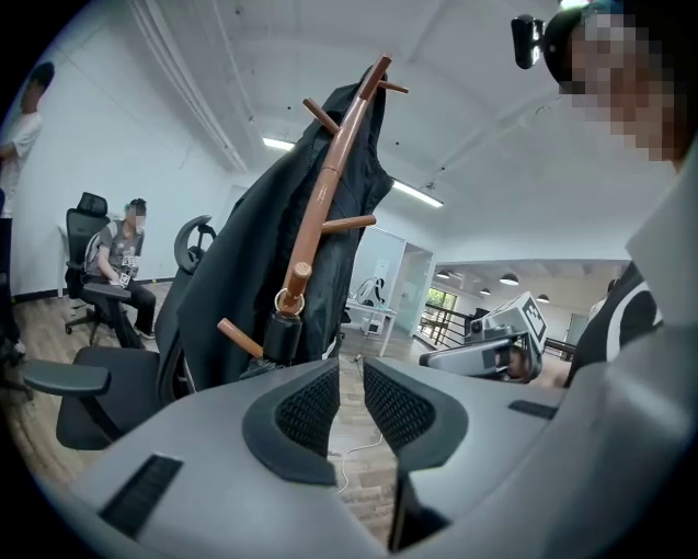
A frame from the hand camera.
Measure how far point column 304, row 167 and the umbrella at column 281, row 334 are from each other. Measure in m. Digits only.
0.26

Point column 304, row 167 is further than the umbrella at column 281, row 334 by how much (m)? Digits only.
0.06

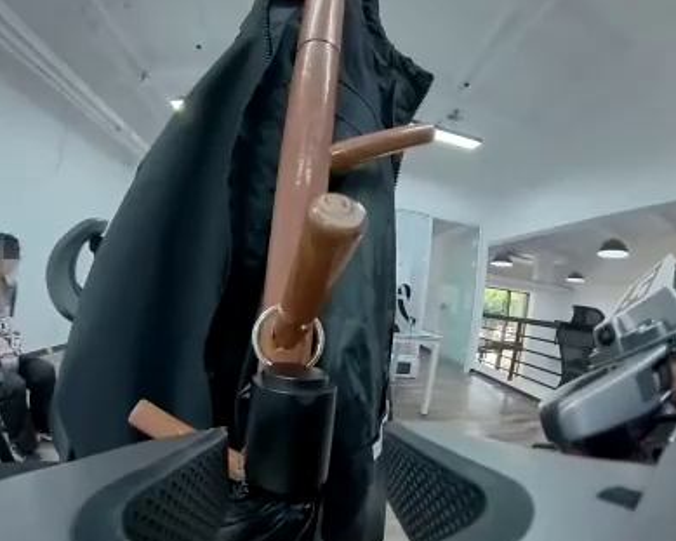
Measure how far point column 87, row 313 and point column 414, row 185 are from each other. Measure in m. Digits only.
4.27

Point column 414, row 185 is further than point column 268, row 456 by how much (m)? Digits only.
3.88

